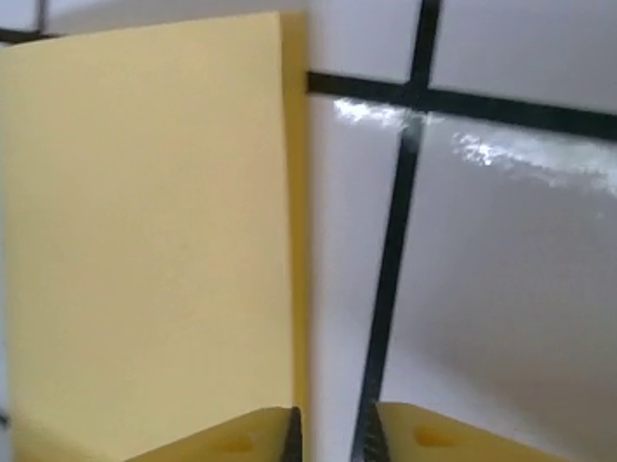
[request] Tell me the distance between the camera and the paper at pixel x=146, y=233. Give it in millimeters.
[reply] 144 mm.
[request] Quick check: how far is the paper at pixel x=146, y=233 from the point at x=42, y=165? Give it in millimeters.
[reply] 39 mm.
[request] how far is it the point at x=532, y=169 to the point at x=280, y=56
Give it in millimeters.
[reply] 48 mm.
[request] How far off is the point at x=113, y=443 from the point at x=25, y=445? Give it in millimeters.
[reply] 38 mm.
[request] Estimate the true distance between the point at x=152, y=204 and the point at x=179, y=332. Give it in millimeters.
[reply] 27 mm.
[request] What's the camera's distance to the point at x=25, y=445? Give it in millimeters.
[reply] 181 mm.
